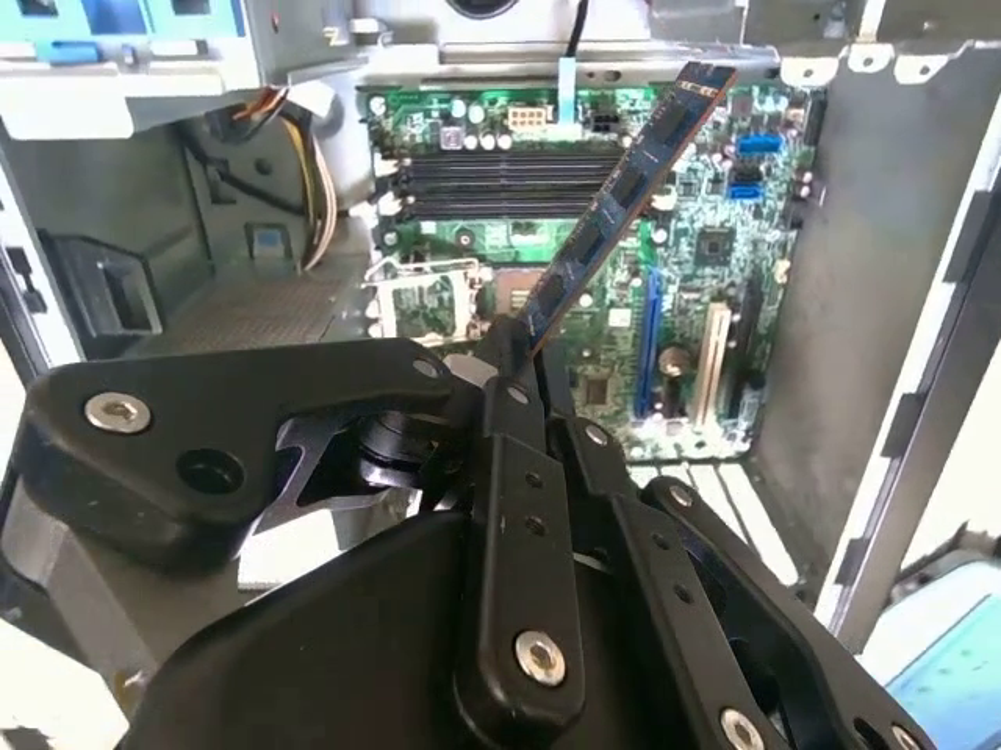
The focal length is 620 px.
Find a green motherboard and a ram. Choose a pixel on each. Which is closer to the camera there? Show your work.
Green motherboard: pixel (696, 252), depth ~ 36.6 cm
Ram: pixel (618, 205), depth ~ 14.4 cm
Depths: 14.4 < 36.6
Closer: ram
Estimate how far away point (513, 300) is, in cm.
38.1
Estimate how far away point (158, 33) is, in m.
0.176
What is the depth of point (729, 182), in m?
0.345
